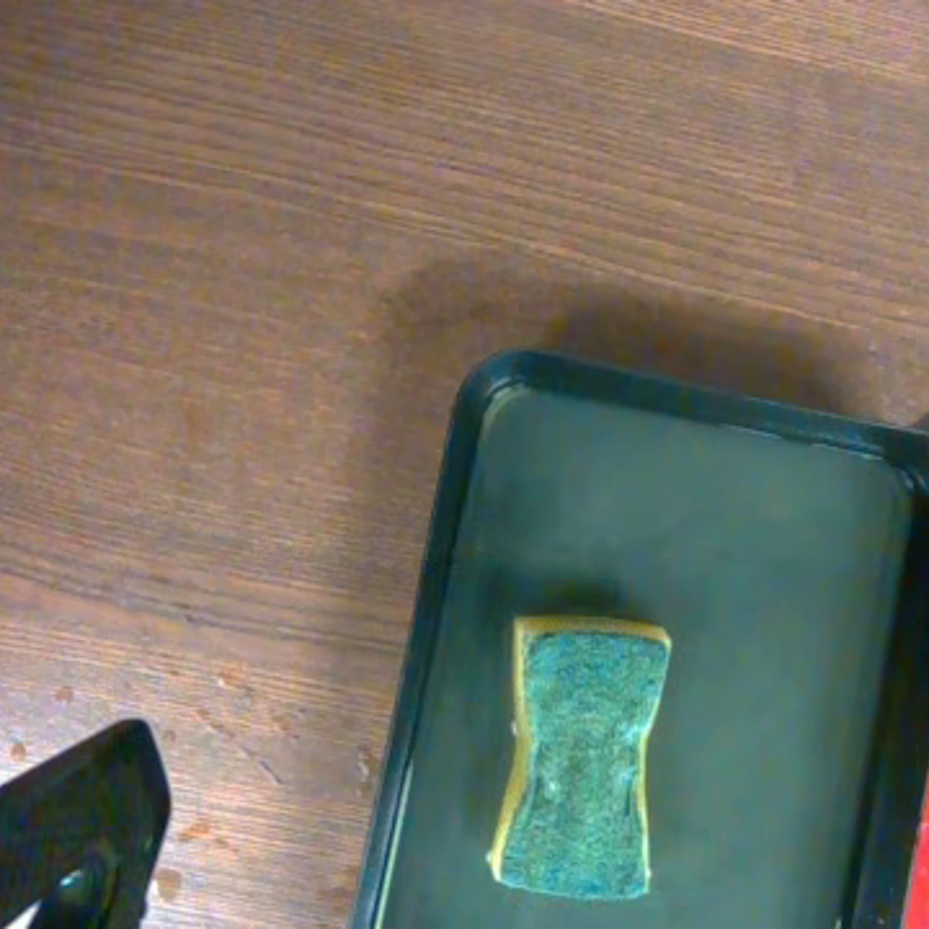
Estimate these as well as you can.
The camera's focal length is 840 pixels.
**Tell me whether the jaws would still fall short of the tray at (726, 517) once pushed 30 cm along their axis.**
No

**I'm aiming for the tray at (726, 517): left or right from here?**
Right

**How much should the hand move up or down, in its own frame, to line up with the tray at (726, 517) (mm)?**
Down: 90 mm

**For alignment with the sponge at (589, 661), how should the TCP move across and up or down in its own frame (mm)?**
Right: 2 mm, then down: 120 mm

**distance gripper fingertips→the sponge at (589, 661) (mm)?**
Approx. 204 mm

